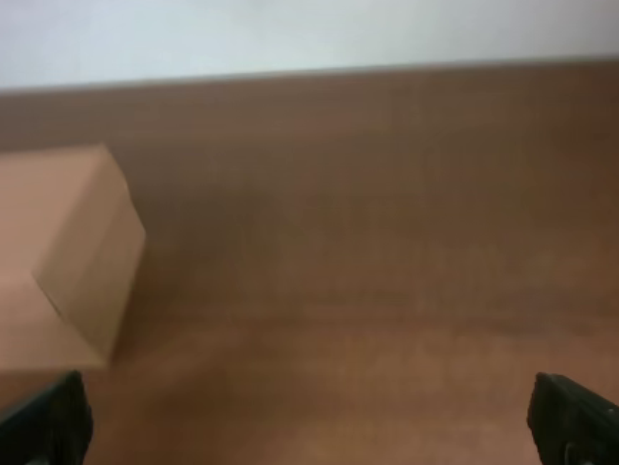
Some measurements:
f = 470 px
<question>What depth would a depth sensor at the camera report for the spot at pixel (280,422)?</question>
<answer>30.2 centimetres</answer>
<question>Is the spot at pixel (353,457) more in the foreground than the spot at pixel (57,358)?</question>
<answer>yes</answer>
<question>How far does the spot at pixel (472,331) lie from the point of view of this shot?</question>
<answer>33.8 centimetres</answer>
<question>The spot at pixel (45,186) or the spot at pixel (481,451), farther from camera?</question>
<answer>the spot at pixel (45,186)</answer>
